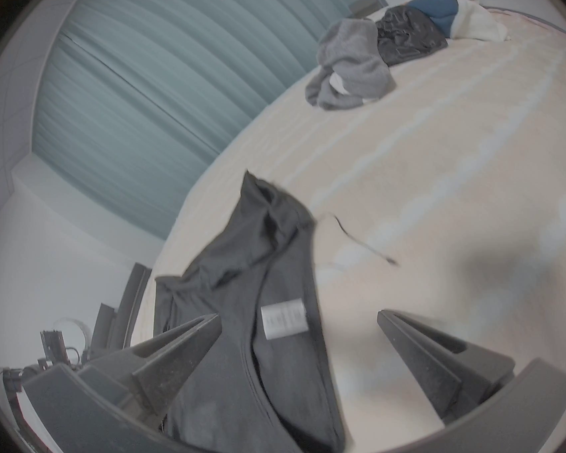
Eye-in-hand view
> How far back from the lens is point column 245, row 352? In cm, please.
12.7 centimetres
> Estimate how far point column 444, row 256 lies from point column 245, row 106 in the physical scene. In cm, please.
149.3 centimetres
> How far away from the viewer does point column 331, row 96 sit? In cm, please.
22.8 centimetres
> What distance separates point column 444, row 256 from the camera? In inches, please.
2.8 inches
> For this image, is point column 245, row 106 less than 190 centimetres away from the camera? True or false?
true
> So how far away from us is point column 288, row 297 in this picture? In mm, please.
130 millimetres
